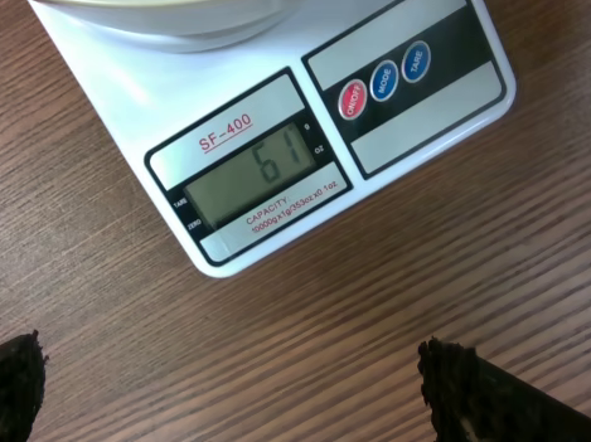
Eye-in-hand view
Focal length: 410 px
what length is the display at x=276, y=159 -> 5.0 cm
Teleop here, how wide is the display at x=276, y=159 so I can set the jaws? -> 1.9 cm
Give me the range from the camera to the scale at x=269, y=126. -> 16.1 cm
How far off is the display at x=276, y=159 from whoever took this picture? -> 16.4 cm
